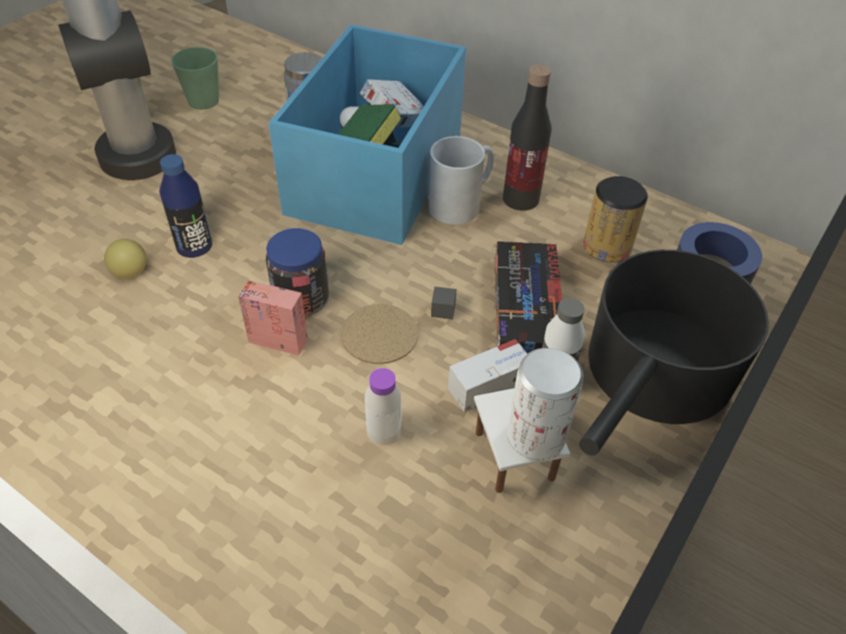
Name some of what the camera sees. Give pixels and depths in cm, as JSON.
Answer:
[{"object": "cup", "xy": [199, 80], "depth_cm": 135.8}, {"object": "ball", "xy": [125, 258], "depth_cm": 108.5}]

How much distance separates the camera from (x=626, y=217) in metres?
1.097

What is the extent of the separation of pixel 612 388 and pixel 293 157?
553 mm

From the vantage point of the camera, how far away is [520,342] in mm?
1013

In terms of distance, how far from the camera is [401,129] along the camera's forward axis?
137.9 cm

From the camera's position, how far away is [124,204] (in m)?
1.232

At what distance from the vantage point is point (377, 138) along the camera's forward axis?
45.45 inches

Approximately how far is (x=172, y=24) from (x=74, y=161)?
1.539 ft

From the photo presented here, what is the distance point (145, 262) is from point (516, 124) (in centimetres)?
57.3

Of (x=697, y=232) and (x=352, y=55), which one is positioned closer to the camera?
(x=697, y=232)

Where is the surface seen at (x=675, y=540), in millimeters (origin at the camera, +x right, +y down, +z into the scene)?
(238, 211, 737)

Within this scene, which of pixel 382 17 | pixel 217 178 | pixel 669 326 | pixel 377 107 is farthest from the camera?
pixel 382 17

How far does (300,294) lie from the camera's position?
0.985 metres

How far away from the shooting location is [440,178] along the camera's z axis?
3.812 feet

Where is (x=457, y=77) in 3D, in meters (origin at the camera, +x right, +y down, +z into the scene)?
(0.056, -0.382, 1.247)

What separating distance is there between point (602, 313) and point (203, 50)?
2.904 ft

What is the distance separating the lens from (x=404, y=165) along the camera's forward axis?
1.080 metres

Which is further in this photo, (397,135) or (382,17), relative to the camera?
(382,17)
